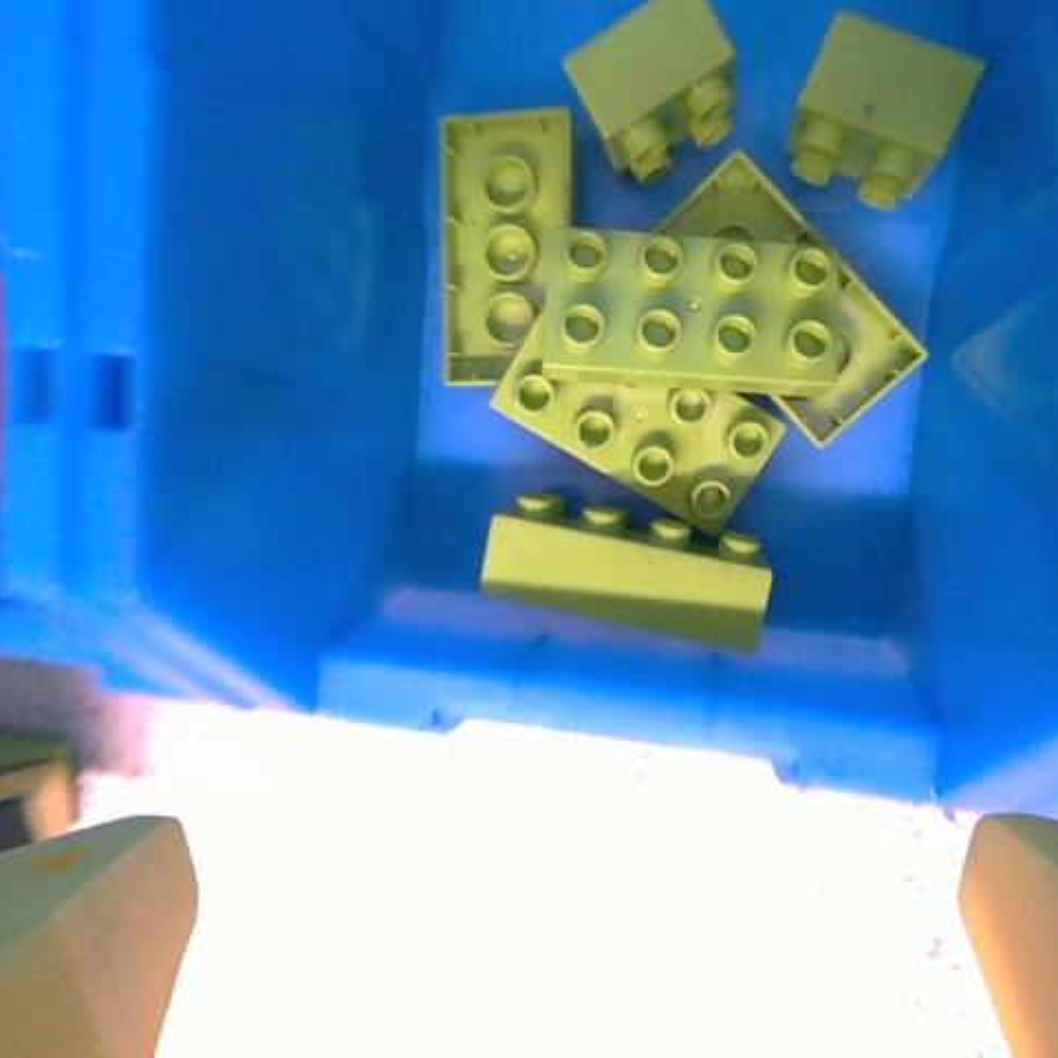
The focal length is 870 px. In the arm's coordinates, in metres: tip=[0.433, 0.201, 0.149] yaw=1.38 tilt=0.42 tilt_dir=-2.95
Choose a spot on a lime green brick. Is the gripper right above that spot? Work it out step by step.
Lime green brick: pixel (655, 583)
Where the gripper would land: (642, 679)
Gap right in the picture ≈ 0.002 m
Gap up in the picture ≈ 0.018 m
Picture right, in the arm's axes = (cos(yaw), sin(yaw)) = (cos(1.38), sin(1.38)) = (0.190, 0.982)
Picture up, in the arm's axes = (-sin(yaw), cos(yaw)) = (-0.982, 0.190)
Move = gap right · picture right + gap up · picture up = 0.002 · (0.190, 0.982) + 0.018 · (-0.982, 0.190) = (-0.017, 0.005) m
Target = tip + move = (0.433, 0.201) + (-0.017, 0.005) = (0.416, 0.206) m
Distance to move = √((-0.017)² + 0.005²) = 0.018 m
Lined up (within 0.02 m)? 0.018 < 0.02, so yes
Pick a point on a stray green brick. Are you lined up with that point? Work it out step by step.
Stray green brick: pixel (688, 450)
Where the gripper would land: (642, 679)
Gap right in the picture ≈ 0.008 m
Gap up in the picture ≈ 0.047 m
Picture right, in the arm's axes = (cos(yaw), sin(yaw)) = (cos(1.38), sin(1.38)) = (0.190, 0.982)
Picture up, in the arm's axes = (-sin(yaw), cos(yaw)) = (-0.982, 0.190)
Move = gap right · picture right + gap up · picture up = 0.008 · (0.190, 0.982) + 0.047 · (-0.982, 0.190) = (-0.045, 0.017) m
Target = tip + move = (0.433, 0.201) + (-0.045, 0.017) = (0.388, 0.218) m
Distance to move = √((-0.045)² + 0.017²) = 0.048 m
Lined up (within 0.02 m)? 0.048 ≥ 0.02, so no
